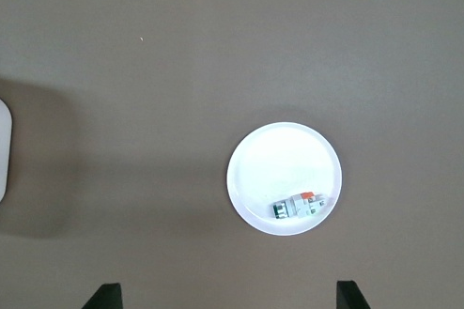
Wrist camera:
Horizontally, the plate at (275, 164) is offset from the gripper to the right.
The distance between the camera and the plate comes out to 23.5 inches.
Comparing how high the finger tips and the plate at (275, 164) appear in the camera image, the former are lower.
